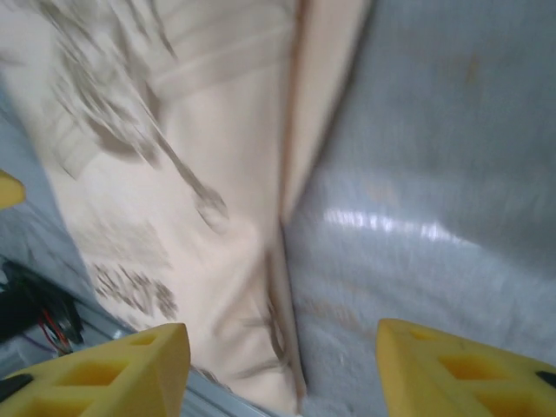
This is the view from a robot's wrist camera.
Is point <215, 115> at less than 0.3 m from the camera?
yes
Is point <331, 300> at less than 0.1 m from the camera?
no
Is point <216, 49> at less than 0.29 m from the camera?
yes
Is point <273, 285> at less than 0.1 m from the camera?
no
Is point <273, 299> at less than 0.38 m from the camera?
yes
